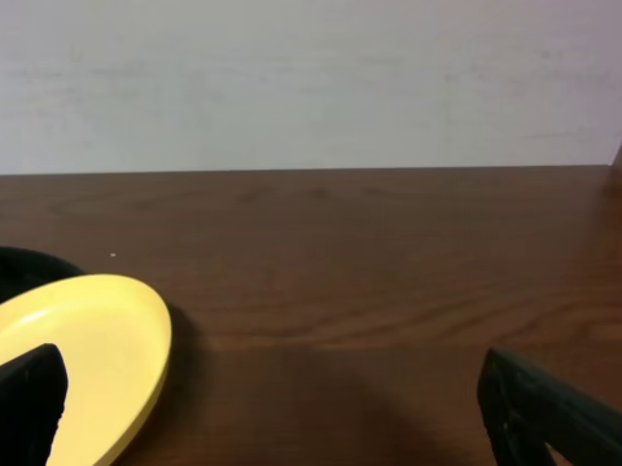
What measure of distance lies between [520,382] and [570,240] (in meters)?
0.474

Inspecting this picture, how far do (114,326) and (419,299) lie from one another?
0.839ft

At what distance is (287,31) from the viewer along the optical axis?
52.3 centimetres

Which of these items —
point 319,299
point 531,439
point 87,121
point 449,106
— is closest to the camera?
point 531,439

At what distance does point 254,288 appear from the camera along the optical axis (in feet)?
1.257

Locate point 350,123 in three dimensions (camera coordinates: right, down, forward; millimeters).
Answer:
(54, -154, 600)

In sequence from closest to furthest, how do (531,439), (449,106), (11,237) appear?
(531,439) < (11,237) < (449,106)

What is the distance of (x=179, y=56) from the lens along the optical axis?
0.514m

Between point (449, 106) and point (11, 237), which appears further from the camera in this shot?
point (449, 106)

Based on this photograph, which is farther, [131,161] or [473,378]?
[131,161]

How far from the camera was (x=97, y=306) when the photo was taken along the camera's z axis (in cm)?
30.9

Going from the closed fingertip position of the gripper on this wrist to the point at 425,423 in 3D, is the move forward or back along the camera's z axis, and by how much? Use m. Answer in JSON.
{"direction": "forward", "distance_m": 0.182}

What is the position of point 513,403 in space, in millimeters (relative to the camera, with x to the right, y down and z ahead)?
(40, 34, 88)

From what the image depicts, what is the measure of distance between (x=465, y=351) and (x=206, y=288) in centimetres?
22.1

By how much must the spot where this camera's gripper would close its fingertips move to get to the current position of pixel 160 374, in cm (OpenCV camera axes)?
(-7.6, 4.6, 13.7)

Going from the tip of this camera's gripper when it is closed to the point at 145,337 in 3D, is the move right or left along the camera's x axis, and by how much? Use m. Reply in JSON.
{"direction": "left", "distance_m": 0.105}

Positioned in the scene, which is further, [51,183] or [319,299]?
[51,183]

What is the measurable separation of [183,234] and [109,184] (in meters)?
0.182

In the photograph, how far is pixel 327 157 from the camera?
620mm

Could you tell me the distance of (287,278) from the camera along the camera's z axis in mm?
398

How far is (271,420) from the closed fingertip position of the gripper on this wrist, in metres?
0.195

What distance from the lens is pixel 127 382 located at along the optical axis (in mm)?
261

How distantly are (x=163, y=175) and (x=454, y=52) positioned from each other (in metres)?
0.428

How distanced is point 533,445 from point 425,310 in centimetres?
29.3

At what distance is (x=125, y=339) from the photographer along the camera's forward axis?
289 millimetres

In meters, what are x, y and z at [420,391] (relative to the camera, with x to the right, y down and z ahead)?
(0.074, 0.109, 0.298)

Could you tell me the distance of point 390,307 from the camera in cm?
37.3
